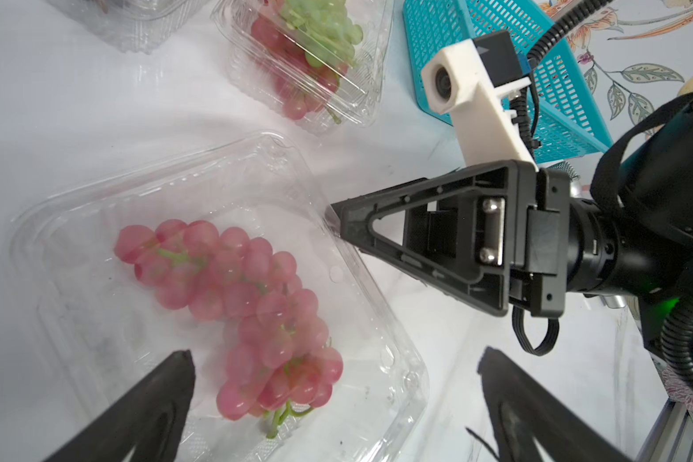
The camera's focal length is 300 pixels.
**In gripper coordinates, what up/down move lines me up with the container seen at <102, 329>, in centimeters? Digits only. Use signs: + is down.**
3.6

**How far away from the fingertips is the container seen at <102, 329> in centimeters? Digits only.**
13.4

